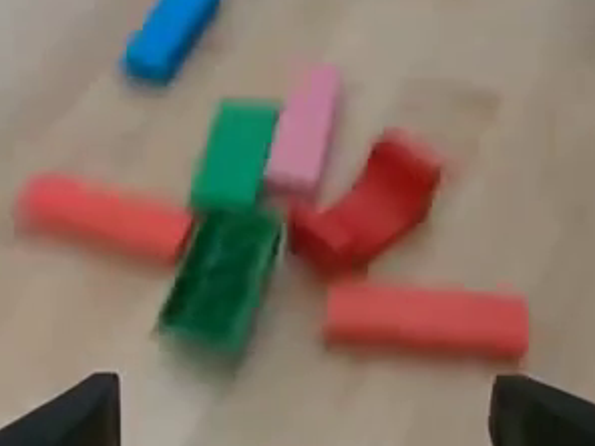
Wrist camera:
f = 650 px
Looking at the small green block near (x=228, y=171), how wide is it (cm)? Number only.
2.7
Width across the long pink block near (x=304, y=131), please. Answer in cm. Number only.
2.5
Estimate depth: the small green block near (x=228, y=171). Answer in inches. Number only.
11.3
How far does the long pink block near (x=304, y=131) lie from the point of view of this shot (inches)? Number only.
11.7
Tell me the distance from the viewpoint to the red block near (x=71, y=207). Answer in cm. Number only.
28.1
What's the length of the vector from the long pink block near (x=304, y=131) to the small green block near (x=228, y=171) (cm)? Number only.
4.1
